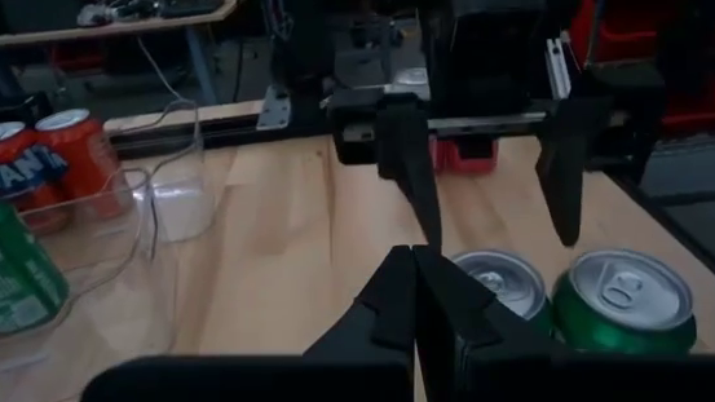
(1) Give the 3D distance separating pixel (34, 321) and pixel (7, 12).
A. 279.3 cm
B. 485.2 cm
Solution: A. 279.3 cm
(2) Need the farther of pixel (294, 366) and pixel (7, 12) from the camera.
A. pixel (7, 12)
B. pixel (294, 366)
Solution: A. pixel (7, 12)
(3) From this vantage point, how far off is pixel (476, 213)?
A. 46.4 cm
B. 5.3 cm
C. 11.0 cm
D. 22.6 cm
Solution: A. 46.4 cm
(4) Let me know the depth of pixel (34, 321).
A. 75.5 cm
B. 296.5 cm
C. 38.1 cm
D. 149.6 cm
Solution: C. 38.1 cm
(5) what is the distance from camera to pixel (180, 17) minus the distance to pixel (404, 272)
A. 225.9 cm
B. 108.7 cm
C. 469.3 cm
Solution: A. 225.9 cm
(6) Work out how far pixel (683, 202) is from the camera's viewpoint.
A. 71.7 cm
B. 151.5 cm
C. 320.3 cm
Solution: B. 151.5 cm
(7) What is the direct line distance between pixel (476, 213) and pixel (404, 272)?
A. 65.8 cm
B. 39.6 cm
Solution: B. 39.6 cm
